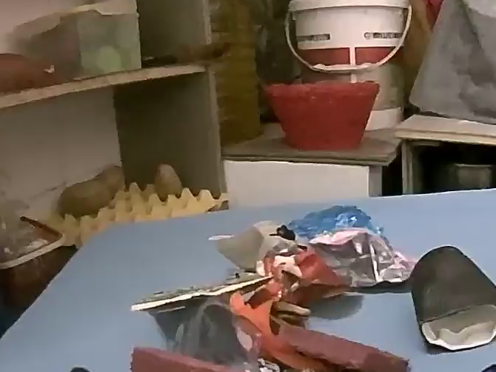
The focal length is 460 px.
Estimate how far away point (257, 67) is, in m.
1.15
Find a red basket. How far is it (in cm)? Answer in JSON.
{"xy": [318, 114], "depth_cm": 83.3}
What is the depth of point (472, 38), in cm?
86.4
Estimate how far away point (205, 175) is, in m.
0.92
